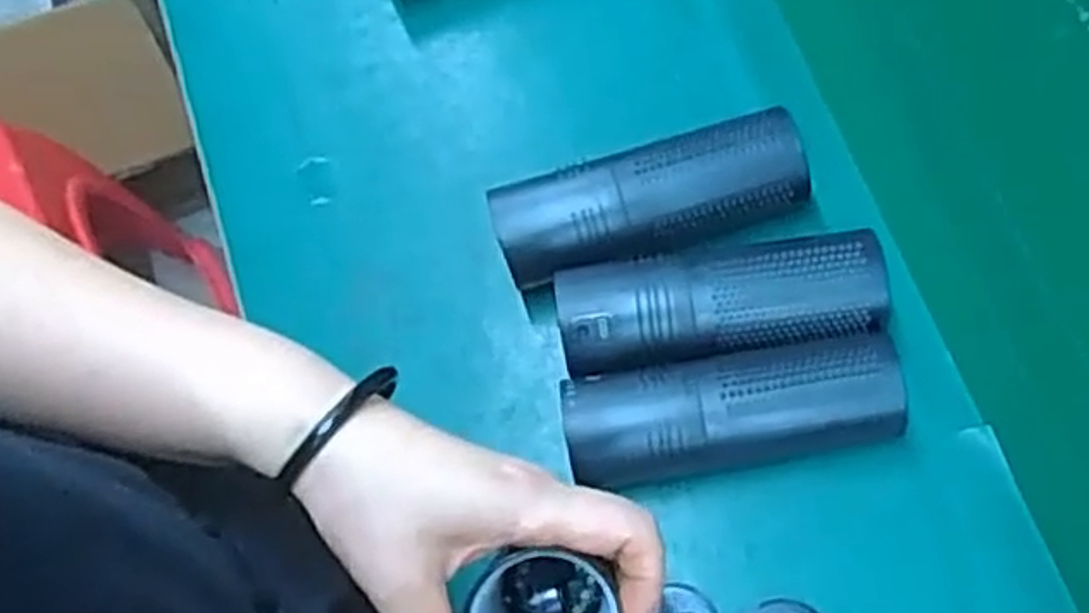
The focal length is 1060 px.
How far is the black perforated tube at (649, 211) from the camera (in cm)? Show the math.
Edges: (498, 244), (806, 152)
Physical size ≈ 17.2 cm
Apparent size = sqrt((806 - 498)^2 + (244 - 152)^2) = 321 px
Depth = focal length * physical size / apparent size = 1060 * 17.2 / 321 = 56.8 cm
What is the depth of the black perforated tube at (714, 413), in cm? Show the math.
Edges: (565, 442), (903, 384)
Physical size ≈ 17.0 cm
Apparent size = sqrt((903 - 565)^2 + (442 - 384)^2) = 343 px
Depth = focal length * physical size / apparent size = 1060 * 17.0 / 343 = 52.5 cm
